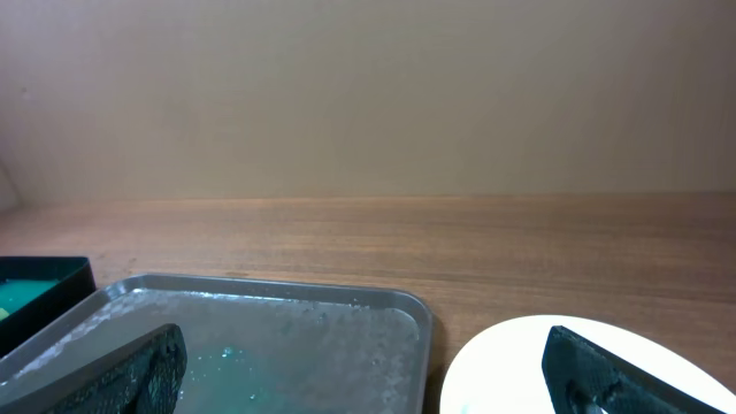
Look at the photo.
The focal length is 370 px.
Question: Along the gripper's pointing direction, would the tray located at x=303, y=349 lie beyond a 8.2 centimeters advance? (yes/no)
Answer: yes

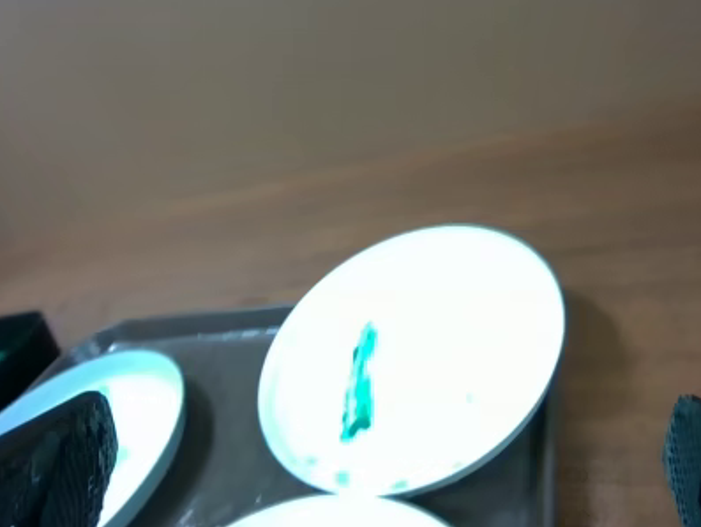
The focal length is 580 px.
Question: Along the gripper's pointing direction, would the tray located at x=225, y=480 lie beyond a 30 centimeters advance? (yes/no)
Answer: no

